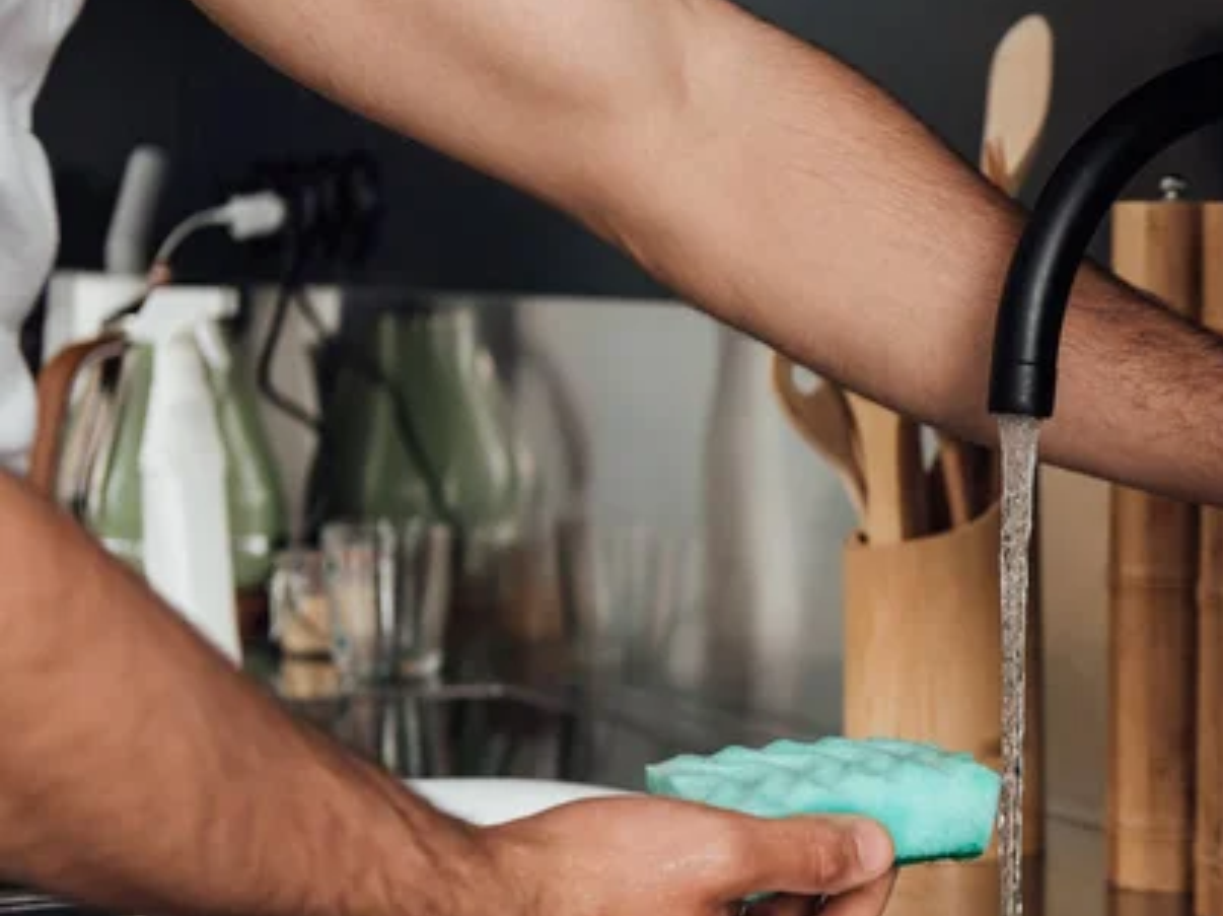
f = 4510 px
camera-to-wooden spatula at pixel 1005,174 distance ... 2.02 m.
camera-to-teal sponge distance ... 1.51 m.
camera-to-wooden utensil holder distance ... 1.98 m.
